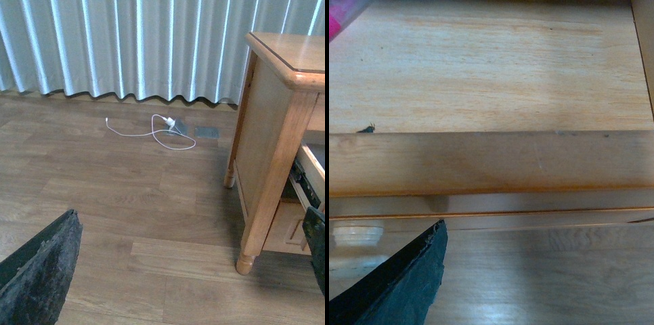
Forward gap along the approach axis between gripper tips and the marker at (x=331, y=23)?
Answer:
Approximately 149 millimeters
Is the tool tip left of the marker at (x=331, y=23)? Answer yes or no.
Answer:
No
